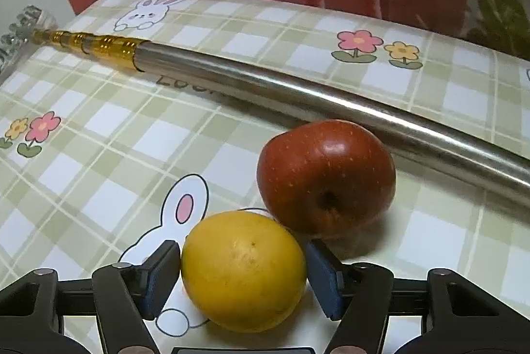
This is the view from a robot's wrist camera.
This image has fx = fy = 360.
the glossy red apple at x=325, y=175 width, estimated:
67 millimeters.
